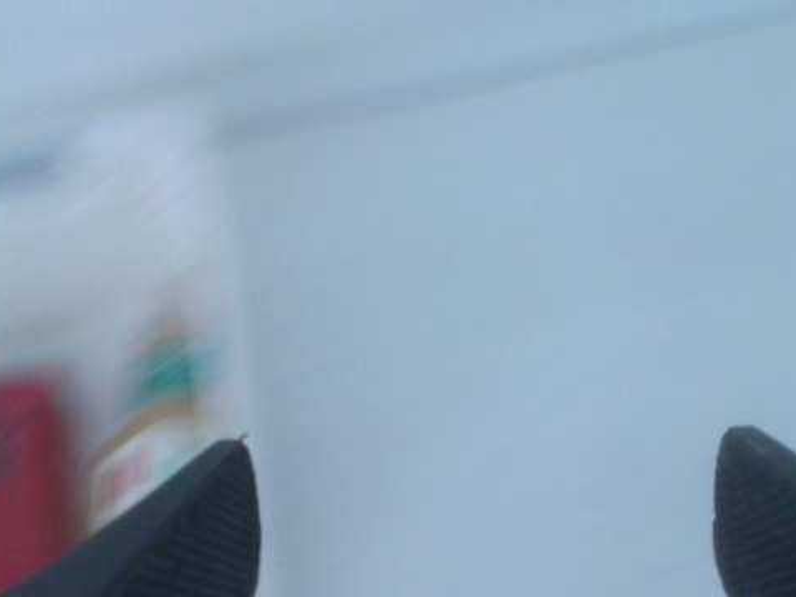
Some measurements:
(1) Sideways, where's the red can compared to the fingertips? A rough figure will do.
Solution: left by 0.24 m
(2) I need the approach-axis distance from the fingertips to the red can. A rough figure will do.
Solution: around 0.24 m
